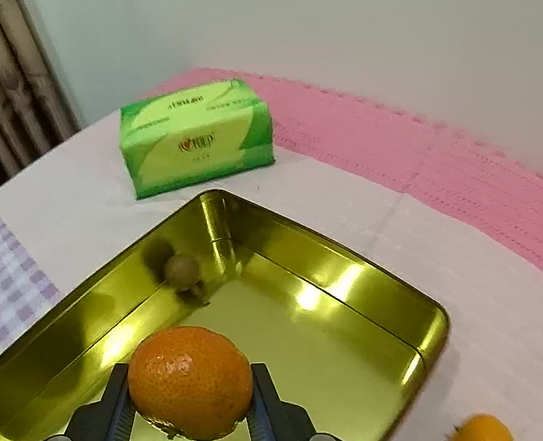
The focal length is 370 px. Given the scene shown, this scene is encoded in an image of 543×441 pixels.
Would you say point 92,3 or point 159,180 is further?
point 92,3

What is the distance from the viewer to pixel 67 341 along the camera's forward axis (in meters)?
0.187

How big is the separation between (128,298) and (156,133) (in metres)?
0.141

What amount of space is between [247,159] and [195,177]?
0.161 feet

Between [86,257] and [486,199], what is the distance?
349 millimetres

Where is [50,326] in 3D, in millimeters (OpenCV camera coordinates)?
(-123, 58, 174)

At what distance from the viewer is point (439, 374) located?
0.186 meters

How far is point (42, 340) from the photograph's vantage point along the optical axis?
17.1cm

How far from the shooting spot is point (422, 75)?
0.369m

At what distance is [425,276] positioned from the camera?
0.238m

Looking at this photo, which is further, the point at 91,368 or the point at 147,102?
the point at 147,102

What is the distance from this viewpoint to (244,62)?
1.728 ft

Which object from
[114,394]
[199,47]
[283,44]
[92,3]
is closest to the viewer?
[114,394]

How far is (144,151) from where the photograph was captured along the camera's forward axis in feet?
0.955

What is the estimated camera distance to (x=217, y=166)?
1.054ft

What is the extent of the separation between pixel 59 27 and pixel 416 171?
36.82 inches

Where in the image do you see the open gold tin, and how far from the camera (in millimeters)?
(334, 274), 212 millimeters

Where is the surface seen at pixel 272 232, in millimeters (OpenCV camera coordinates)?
(1, 7, 229)
